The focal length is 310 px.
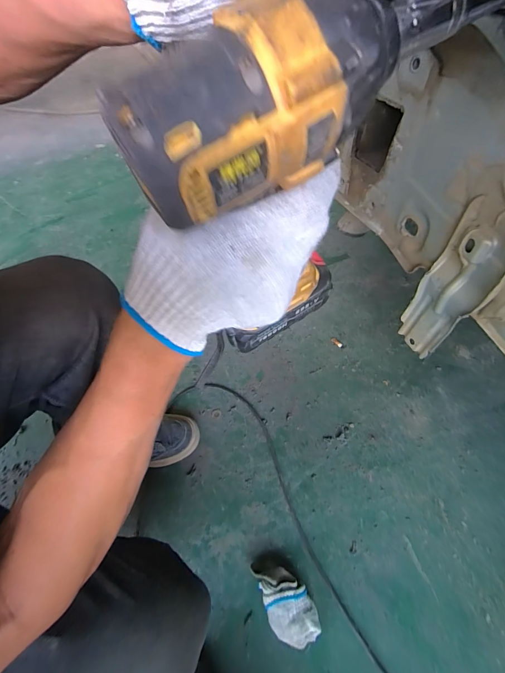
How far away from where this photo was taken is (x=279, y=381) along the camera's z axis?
0.75 meters

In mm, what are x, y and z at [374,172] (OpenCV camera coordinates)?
(161, -216, 411)

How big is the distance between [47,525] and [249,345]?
0.20m

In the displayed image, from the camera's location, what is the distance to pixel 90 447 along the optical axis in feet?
0.66

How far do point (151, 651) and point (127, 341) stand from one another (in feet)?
1.12

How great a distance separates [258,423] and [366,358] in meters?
0.32

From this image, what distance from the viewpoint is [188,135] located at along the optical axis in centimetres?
10.8

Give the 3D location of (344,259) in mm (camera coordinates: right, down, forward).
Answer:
(296, -246, 1001)

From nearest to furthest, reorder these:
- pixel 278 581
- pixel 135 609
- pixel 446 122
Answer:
pixel 446 122, pixel 135 609, pixel 278 581

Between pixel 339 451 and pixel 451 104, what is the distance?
0.58 m

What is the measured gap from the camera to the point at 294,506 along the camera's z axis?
0.60 meters

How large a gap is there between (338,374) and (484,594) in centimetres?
44.4

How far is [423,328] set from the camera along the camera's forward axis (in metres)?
0.39

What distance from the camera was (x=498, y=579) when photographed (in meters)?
0.52

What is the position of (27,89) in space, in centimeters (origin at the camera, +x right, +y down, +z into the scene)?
(-17.2, -18.8, 23.9)

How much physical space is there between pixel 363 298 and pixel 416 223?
55.7 cm

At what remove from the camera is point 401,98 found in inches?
13.36

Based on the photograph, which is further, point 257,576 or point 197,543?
point 197,543

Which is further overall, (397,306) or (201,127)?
(397,306)

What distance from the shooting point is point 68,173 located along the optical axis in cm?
136.3

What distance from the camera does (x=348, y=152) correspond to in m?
0.44

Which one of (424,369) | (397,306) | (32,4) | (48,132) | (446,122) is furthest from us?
(48,132)

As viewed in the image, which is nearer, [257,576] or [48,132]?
[257,576]
